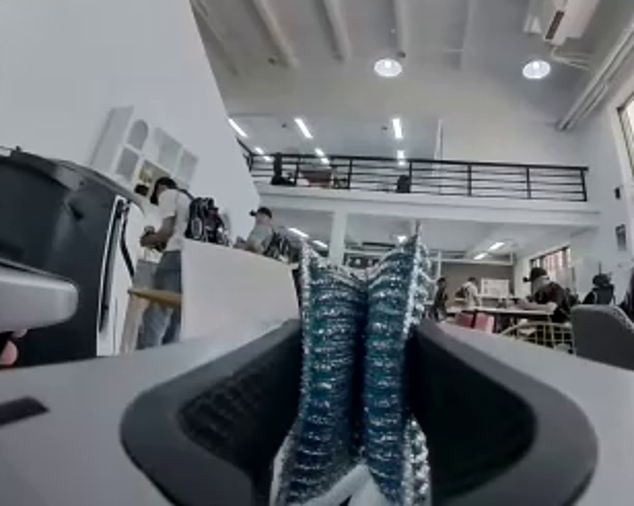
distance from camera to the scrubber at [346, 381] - 0.3 feet.
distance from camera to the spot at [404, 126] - 20.0 feet.
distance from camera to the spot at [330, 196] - 20.7 feet.
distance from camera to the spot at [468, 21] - 13.4 feet.
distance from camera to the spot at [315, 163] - 22.3 feet.
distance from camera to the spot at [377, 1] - 14.8 feet.
